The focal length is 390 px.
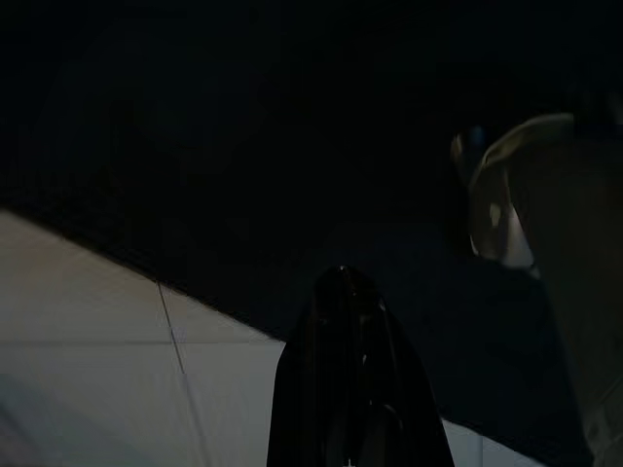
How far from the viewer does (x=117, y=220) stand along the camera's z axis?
1.548ft

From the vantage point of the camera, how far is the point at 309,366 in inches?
2.87

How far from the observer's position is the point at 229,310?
520mm

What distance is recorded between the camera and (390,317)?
3.21 inches

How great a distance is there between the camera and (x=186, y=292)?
51.1 cm

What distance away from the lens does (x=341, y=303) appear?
0.083m

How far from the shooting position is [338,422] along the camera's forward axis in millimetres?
66

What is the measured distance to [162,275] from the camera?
50.1cm

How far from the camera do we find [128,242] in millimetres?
483
